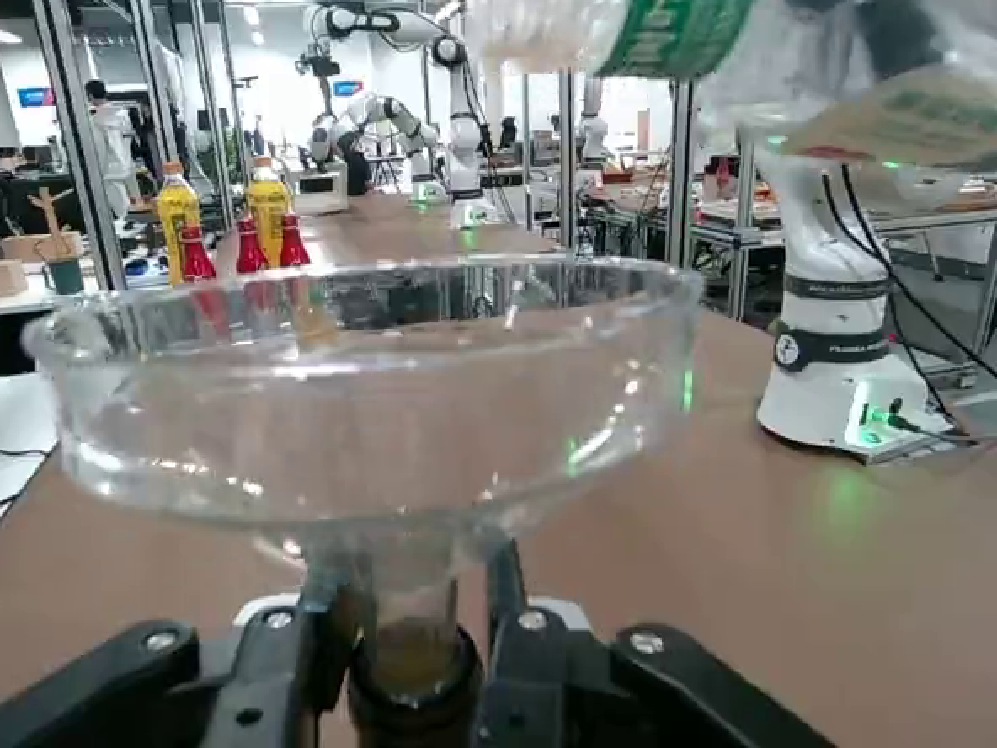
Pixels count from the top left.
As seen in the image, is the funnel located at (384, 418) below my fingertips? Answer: no
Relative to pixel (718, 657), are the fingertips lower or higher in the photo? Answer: higher
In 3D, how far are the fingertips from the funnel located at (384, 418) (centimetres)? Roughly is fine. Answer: ~8 centimetres
